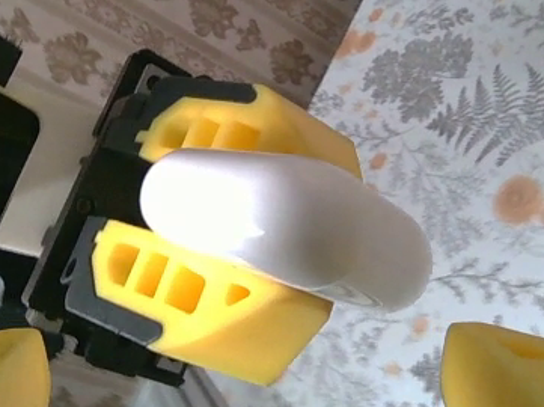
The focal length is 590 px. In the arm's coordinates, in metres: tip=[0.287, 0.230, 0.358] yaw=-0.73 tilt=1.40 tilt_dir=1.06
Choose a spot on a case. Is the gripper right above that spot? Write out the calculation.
Case: pixel (279, 228)
Going straight down, the gripper lands: right of the picture
Offset right in the picture ~ 0.014 m, ignoring height (the point only appears left of the landing spot because of the viewpoint)
Offset up in the picture ~ 0.015 m
Picture right, in the arm's axes = (cos(yaw), sin(yaw)) = (cos(-0.73), sin(-0.73)) = (0.745, -0.667)
Picture up, in the arm's axes = (-sin(yaw), cos(yaw)) = (0.667, 0.745)
Move = offset right * picture right + offset up * picture up = 0.014 * (0.745, -0.667) + 0.015 * (0.667, 0.745) = (0.020, 0.002) m
New position = tip + move = (0.287, 0.230) + (0.020, 0.002) = (0.307, 0.232) m
Length of the move = sqrt(0.020**2 + 0.002**2) = 0.02010 m
Lined up (within 0.02 m)? 0.02010 >= 0.02, so no
